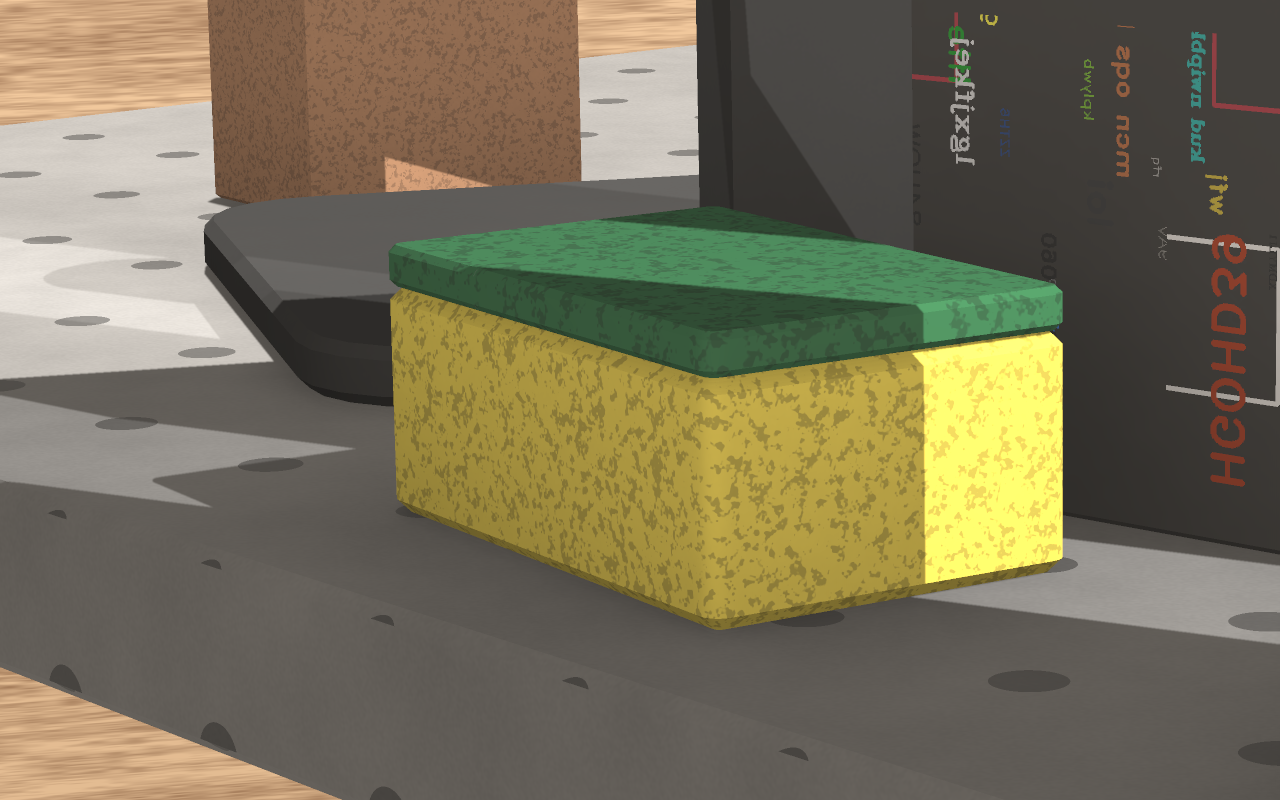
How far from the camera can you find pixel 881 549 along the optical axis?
549mm

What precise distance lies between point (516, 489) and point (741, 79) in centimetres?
17.7

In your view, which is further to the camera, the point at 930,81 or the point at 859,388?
the point at 930,81

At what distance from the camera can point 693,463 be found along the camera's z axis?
53.6cm

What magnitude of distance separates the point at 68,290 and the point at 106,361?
0.073 m

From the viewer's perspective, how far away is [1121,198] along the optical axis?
58.1 centimetres

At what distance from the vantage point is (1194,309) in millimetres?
575

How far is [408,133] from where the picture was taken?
2.889ft

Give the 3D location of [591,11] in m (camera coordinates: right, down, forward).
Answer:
(-0.036, -0.292, 3.162)

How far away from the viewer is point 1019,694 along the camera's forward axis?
50.7 centimetres

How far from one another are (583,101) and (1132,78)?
47.8cm

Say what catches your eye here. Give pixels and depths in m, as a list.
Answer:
- sponge (730, 410): 0.533 m

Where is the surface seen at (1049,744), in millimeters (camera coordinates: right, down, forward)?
(47, 40, 486)

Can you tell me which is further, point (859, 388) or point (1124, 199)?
point (1124, 199)

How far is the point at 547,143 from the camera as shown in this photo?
900mm

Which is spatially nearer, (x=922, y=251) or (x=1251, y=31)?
(x=1251, y=31)

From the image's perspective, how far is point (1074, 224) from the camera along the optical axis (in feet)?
1.927

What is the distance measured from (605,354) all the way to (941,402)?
4.5 cm
